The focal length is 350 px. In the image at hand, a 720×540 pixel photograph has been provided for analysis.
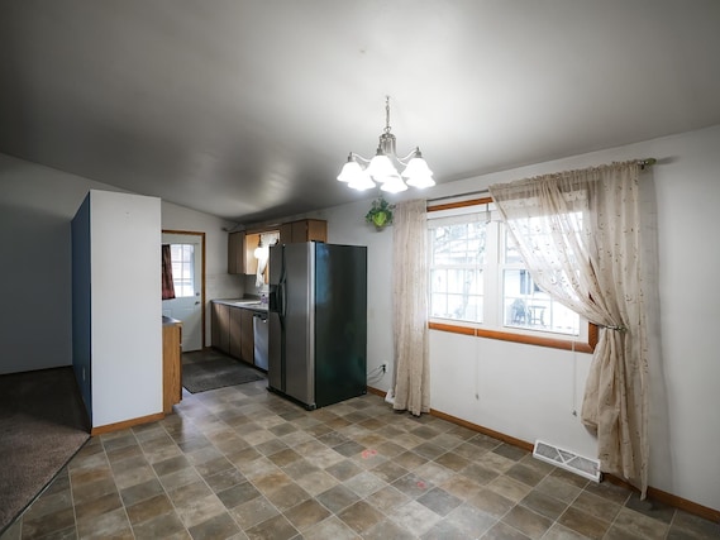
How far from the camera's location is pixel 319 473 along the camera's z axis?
260cm

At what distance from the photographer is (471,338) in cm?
329

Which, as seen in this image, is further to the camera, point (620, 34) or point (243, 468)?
point (243, 468)

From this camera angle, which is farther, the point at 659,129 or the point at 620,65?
the point at 659,129

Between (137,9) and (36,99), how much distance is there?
2.01 m

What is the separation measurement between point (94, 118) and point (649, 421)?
16.3 feet

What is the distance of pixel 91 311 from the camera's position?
3259 millimetres

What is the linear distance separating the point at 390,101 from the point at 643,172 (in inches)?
69.5

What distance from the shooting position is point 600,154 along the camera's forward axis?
2.48 metres

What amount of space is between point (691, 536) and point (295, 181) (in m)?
4.27

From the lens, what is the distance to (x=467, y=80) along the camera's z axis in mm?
1932

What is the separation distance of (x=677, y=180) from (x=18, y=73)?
183 inches

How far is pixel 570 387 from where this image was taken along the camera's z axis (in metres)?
2.64

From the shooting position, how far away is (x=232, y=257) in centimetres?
684

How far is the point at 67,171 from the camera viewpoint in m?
5.30

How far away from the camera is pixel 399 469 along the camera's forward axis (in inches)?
104

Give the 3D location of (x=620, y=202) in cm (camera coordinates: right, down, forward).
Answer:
(179, -46, 232)

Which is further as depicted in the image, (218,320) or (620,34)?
(218,320)

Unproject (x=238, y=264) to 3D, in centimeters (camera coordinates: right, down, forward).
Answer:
(-223, -9, 661)

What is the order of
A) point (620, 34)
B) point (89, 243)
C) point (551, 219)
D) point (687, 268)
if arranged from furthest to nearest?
point (89, 243), point (551, 219), point (687, 268), point (620, 34)

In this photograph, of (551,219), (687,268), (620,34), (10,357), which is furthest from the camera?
(10,357)

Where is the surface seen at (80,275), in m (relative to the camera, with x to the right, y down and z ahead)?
(-3.07, 0.06, 4.03)

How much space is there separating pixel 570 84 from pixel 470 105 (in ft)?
1.83
